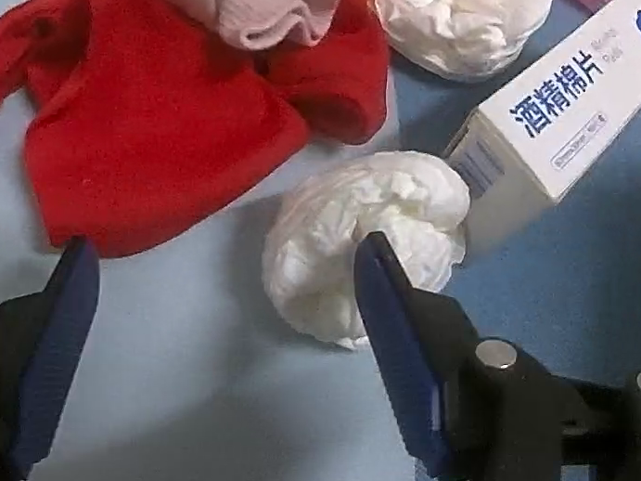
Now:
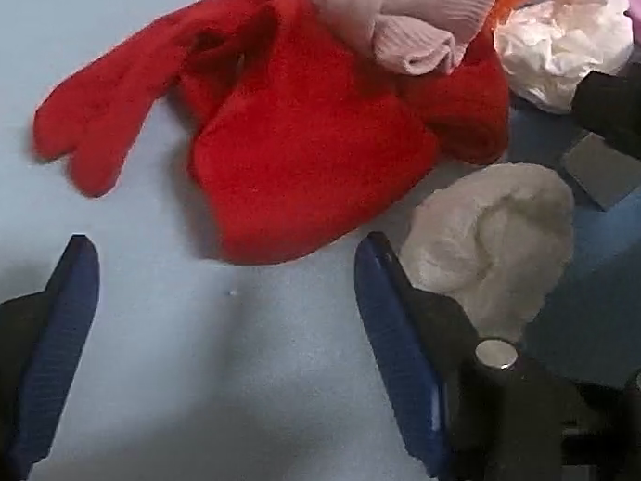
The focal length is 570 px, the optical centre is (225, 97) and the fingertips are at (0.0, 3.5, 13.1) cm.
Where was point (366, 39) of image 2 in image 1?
[209, 14]
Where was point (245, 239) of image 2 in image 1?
[84, 231]
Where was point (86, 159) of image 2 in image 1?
out of view
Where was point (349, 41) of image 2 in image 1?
[196, 18]
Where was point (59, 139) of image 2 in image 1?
out of view
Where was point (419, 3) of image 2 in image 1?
out of view
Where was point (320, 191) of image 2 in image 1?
[167, 179]
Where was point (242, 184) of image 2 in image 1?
[78, 175]
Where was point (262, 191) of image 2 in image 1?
[100, 182]
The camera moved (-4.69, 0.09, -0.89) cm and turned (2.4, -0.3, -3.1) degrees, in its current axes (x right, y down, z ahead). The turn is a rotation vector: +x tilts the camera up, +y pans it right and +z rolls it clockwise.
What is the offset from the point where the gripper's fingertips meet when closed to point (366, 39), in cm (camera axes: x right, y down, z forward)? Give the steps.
In image 1: (209, 14)
Lens distortion: small
Corrected for the turn = (209, 14) rotated by (-2.4, 0.3, 3.1) degrees = (216, 38)
Disparity in x = 216 - 366 = -150 px
Pixels from centre = 216 - 225 = -9 px
Depth = (focal length * move right - pixels from centre * move ahead) / disparity = (570 * (-4.69) - (-9) * (-0.89)) / (-150) = (-2673.3 - 8.01) / (-150) = -2681.31 / (-150) = 17.9 cm
Right of the camera = (x - centre x) * depth / focal length = (366 - 225) * 17.9 / 570 = 4.4 cm
Down from the camera = (y - centre y) * depth / focal length = (39 - 97) * 17.9 / 570 = -1.8 cm
From the fingertips = (right, down, depth) - fingertips = (4.4, -1.8, 17.9) - (0.0, 3.5, 13.1) = (4.4, -5.3, 4.8) cm
Between the fingers? no
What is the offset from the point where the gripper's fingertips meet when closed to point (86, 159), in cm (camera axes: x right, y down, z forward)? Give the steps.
In image 1: out of view, so can't triangulate
Depth by eye ~ 16.9 cm
Right of the camera = (x - centre x) * depth / focal length = (86 - 225) * 16.9 / 570 = -4.1 cm
Down from the camera = (y - centre y) * depth / focal length = (159 - 97) * 16.9 / 570 = 1.8 cm
From the fingertips = (right, down, depth) - fingertips = (-4.1, 1.8, 16.9) - (0.0, 3.5, 13.1) = (-4.1, -1.7, 3.8) cm
Between the fingers? no
